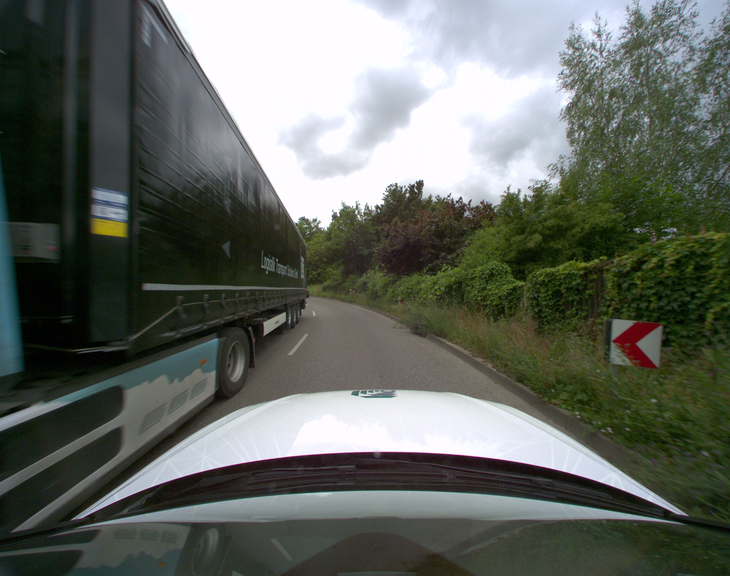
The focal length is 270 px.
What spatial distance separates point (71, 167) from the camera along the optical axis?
1680 millimetres

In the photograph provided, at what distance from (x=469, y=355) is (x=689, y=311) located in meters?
3.13

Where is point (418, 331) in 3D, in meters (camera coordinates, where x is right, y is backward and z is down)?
(1.54, -8.67, 1.42)

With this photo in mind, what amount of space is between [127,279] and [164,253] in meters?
0.46

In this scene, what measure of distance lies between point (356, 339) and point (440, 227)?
6.96 m

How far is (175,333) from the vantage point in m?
2.63

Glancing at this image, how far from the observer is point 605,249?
8139 millimetres

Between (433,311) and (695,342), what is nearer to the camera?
(695,342)

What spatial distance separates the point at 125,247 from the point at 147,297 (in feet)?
1.48

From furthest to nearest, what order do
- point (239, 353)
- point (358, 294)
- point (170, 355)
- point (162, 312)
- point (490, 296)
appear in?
point (358, 294), point (490, 296), point (239, 353), point (170, 355), point (162, 312)

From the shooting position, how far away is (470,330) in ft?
20.1

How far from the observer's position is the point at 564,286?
477 centimetres

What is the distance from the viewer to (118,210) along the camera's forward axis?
2.00 meters

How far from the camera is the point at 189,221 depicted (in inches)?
104

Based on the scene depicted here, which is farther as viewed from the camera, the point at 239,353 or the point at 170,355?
the point at 239,353

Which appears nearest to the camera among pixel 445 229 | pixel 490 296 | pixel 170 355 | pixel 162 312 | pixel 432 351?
pixel 162 312

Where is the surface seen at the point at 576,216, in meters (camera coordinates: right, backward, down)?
(5.47, -7.22, -1.82)

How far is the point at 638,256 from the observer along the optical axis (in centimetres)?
351

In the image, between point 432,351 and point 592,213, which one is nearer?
point 432,351

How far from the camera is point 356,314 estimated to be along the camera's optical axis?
1610 cm

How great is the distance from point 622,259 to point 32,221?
5.74m

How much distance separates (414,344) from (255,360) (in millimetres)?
4100

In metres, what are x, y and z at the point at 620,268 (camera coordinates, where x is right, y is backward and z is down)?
(3.31, -3.61, -0.23)
